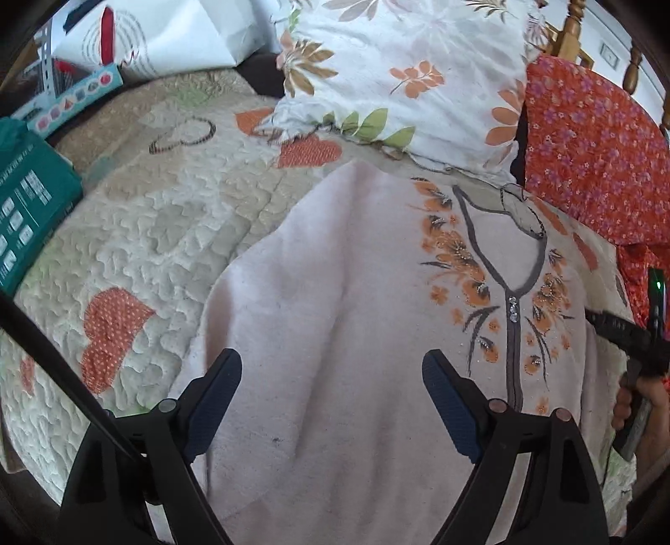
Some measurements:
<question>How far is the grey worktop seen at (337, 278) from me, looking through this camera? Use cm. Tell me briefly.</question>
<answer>This photo doesn't show any grey worktop.</answer>
<question>Give the pixel coordinates of the white floral pillow.</question>
<answer>(401, 75)</answer>
<question>I want to know how far the spot at pixel (330, 205) is from the camera. Use cm. Tell me briefly.</question>
<answer>Its depth is about 20.0cm.</answer>
